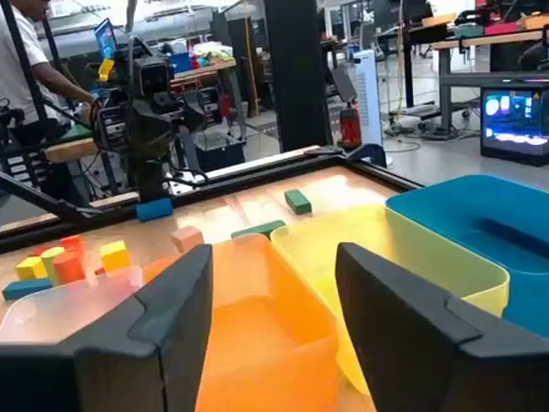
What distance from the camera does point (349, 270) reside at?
9.7cm

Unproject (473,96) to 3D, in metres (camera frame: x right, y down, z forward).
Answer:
(1.918, -1.065, 4.119)

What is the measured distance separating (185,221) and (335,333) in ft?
1.609

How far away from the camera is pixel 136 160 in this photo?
658 mm

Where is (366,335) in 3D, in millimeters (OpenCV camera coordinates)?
(19, 28, 90)

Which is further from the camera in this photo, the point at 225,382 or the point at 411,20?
the point at 411,20

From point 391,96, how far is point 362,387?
13.377 ft

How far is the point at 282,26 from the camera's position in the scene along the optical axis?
4.770 ft

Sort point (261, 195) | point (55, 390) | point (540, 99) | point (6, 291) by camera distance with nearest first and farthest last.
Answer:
point (55, 390)
point (6, 291)
point (261, 195)
point (540, 99)

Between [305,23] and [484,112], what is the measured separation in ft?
7.388

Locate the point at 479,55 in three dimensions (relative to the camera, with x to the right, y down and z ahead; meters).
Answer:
(1.732, -1.283, 3.602)

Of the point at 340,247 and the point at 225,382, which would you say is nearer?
the point at 340,247

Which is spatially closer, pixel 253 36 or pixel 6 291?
pixel 6 291

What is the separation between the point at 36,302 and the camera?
1.279 ft

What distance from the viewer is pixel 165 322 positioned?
0.210 feet

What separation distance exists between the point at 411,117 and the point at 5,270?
12.637 feet

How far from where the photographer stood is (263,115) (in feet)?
12.599

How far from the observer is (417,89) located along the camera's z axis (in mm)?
4234

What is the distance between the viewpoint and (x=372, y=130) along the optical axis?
2985mm

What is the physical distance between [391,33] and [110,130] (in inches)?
131.67

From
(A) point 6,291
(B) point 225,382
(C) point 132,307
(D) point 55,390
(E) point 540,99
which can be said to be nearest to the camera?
(D) point 55,390

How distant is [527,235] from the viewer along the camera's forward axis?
43.0cm

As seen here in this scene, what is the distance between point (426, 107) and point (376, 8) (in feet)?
3.575
